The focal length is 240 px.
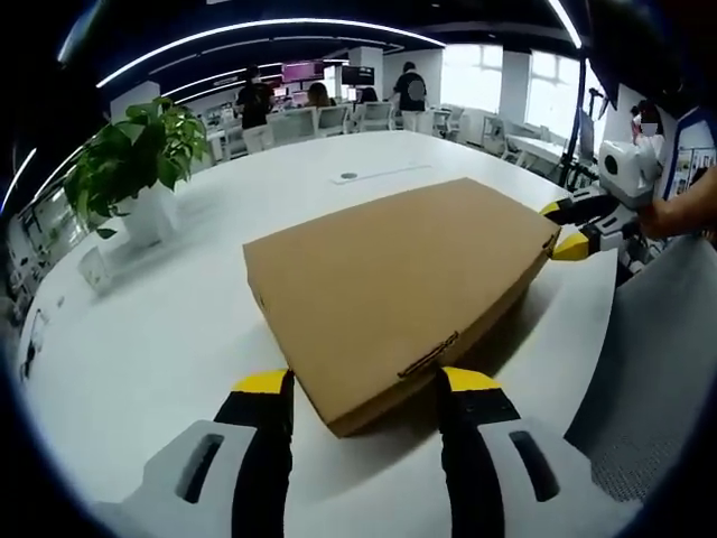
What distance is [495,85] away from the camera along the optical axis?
335.8cm

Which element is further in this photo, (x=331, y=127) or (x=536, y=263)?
(x=331, y=127)

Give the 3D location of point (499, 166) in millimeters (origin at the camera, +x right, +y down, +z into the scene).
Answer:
(469, -360, 695)

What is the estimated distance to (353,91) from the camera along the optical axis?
3128 mm

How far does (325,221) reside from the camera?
20.0 cm

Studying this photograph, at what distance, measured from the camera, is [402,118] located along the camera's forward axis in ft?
10.262

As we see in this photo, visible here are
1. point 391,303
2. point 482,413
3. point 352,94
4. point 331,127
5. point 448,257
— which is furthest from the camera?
point 352,94

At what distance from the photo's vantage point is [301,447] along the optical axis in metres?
0.140

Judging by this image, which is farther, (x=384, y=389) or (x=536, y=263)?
(x=536, y=263)

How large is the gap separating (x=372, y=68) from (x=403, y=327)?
14.366 ft

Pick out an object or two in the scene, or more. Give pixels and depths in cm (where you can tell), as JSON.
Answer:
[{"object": "flat brown cardboard shoe box", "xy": [392, 280], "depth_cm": 14.4}, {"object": "potted green plant", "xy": [134, 157]}, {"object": "white table", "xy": [147, 348]}]

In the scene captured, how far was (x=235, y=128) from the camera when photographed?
7.117 feet

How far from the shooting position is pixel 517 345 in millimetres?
202

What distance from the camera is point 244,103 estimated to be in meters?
1.907

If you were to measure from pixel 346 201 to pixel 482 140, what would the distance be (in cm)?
524.6

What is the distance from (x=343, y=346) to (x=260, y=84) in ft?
9.779

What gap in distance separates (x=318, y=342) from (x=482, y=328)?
0.330 feet

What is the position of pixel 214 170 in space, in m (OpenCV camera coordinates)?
(-0.594, -0.376, 0.729)
